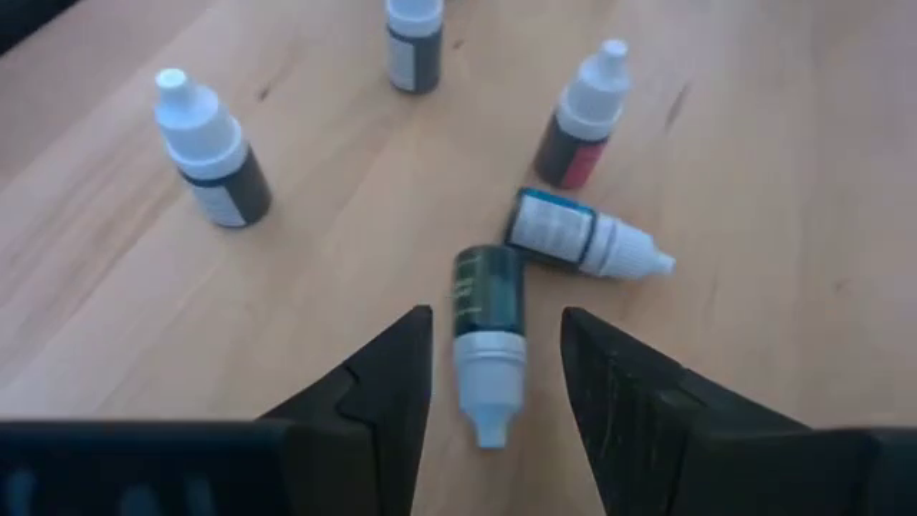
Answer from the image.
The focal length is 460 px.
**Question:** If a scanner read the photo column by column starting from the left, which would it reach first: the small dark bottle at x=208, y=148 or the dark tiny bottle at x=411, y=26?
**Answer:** The small dark bottle

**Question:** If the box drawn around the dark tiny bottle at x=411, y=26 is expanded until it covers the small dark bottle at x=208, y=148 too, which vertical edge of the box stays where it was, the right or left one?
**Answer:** Right

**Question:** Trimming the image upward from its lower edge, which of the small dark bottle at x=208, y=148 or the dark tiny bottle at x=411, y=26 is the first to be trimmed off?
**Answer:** The small dark bottle

